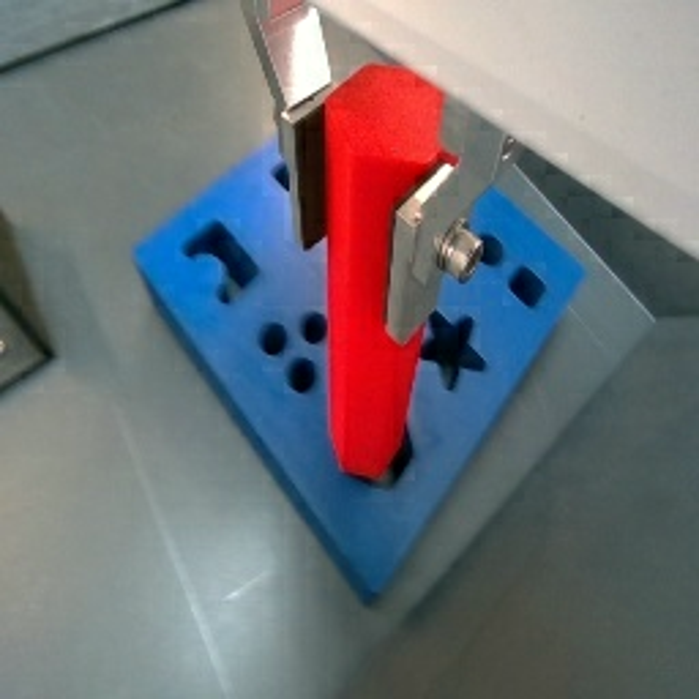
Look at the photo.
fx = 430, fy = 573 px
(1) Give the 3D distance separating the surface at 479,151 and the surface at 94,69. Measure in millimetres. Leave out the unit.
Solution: 474
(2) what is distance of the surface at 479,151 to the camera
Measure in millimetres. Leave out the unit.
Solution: 98
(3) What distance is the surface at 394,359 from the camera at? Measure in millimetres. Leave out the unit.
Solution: 177
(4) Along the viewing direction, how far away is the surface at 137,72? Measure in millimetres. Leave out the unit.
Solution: 433
